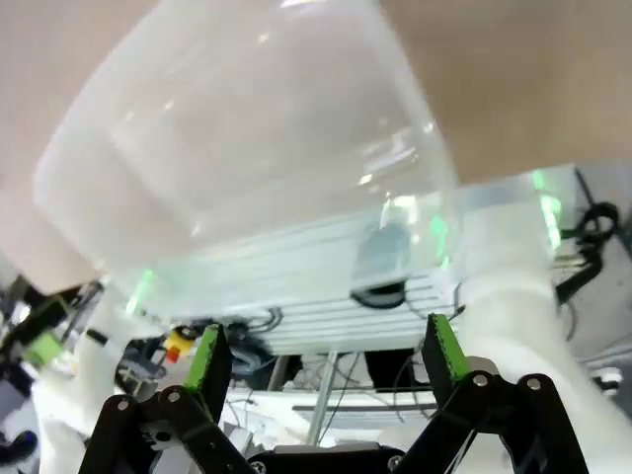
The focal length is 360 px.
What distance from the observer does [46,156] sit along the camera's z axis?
1.214 feet

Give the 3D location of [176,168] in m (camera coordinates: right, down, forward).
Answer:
(-0.142, -0.077, 0.340)

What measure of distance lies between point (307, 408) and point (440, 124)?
2.738ft

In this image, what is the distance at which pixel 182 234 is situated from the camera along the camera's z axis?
0.415m

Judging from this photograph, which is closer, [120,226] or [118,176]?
[118,176]

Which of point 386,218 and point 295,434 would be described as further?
point 295,434

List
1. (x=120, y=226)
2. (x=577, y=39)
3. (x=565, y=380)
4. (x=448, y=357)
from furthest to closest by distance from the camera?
(x=120, y=226)
(x=565, y=380)
(x=577, y=39)
(x=448, y=357)

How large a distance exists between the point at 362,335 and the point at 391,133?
22.67 inches

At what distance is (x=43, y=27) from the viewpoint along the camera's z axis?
238 millimetres

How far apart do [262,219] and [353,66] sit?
0.184 m

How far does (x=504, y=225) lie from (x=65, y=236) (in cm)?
63.5

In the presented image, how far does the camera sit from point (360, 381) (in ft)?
2.682

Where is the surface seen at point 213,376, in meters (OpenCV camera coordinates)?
(-0.038, 0.048, 0.122)

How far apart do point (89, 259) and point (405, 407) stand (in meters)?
0.723

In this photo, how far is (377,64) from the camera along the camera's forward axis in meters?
0.228

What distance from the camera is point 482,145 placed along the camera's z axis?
25.0cm

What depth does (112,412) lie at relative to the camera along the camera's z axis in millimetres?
90

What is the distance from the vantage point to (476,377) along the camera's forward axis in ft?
0.330

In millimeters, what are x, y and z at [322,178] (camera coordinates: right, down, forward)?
(5, -57, 310)

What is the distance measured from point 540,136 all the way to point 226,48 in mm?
250

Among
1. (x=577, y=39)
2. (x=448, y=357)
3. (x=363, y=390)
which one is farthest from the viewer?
(x=363, y=390)

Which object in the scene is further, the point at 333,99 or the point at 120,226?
the point at 120,226

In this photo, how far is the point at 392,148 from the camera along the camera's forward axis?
10.78 inches
